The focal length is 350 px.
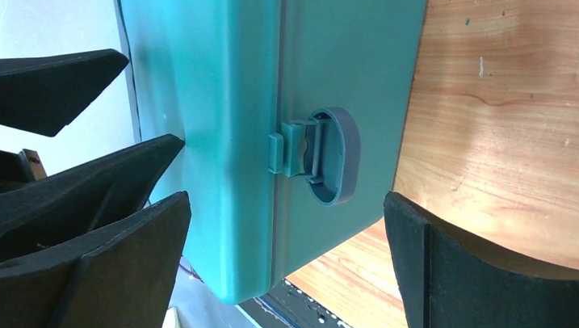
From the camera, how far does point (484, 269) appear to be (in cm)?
6.9

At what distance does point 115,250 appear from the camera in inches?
3.57

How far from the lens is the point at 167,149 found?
0.190 meters

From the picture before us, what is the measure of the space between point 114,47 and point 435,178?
0.769 meters

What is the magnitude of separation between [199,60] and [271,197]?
76 millimetres

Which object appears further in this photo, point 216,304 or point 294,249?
point 216,304

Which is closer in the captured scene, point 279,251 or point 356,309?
point 279,251

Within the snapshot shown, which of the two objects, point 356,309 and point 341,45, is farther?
point 356,309

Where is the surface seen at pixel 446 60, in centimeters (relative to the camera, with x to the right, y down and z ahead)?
(10.4, -6.8, 22.3)

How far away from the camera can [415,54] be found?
0.763 ft

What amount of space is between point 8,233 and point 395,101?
8.78 inches

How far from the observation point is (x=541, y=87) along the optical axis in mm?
186

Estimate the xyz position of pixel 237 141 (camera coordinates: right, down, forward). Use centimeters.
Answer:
(-2.4, -1.0, 16.1)

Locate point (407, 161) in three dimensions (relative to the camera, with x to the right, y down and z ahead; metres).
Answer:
(0.091, -0.002, 0.266)

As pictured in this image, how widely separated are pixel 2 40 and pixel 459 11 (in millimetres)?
799

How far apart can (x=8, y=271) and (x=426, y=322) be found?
4.00 inches

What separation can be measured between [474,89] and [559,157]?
6.1 cm

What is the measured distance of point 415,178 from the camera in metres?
0.264

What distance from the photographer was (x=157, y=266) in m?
0.117

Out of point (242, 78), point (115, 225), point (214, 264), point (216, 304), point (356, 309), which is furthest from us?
point (216, 304)

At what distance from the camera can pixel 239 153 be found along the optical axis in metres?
0.164

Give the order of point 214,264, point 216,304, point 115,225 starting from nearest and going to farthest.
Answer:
point 115,225, point 214,264, point 216,304

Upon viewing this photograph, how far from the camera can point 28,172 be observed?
0.718 feet
